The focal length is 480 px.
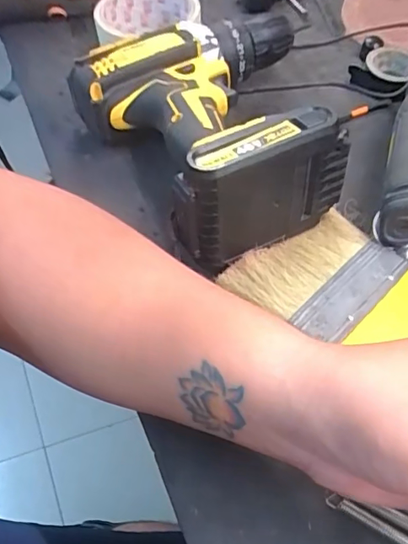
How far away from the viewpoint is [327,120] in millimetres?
314

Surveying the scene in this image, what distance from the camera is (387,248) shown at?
0.346 metres

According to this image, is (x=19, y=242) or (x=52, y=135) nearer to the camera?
(x=19, y=242)

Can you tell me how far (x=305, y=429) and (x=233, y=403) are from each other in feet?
0.121

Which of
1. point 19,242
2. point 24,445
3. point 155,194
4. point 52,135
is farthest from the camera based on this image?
point 24,445

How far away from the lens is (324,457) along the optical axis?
192 mm

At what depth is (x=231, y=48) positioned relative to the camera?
443 mm

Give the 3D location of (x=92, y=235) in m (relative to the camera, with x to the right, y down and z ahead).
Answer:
(-0.060, -0.016, 0.273)

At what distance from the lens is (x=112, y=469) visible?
101.8 centimetres

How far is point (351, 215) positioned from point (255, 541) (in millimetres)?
243

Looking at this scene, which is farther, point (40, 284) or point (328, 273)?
point (328, 273)

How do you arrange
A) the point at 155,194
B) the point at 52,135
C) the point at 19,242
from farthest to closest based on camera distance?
the point at 52,135 → the point at 155,194 → the point at 19,242

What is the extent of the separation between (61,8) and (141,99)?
203 millimetres

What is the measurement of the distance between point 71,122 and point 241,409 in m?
0.336

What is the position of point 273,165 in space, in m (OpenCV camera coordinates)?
(0.041, -0.057, 0.306)

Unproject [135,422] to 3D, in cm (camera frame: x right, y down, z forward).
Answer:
(-15.6, 34.5, 104.7)

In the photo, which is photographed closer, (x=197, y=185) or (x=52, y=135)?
(x=197, y=185)

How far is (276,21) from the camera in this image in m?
0.466

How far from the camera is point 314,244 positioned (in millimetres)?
348

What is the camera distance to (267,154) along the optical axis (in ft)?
0.987

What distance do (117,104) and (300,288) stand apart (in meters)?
0.198

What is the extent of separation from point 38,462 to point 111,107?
2.833ft

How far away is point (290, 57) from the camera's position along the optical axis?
0.496 meters
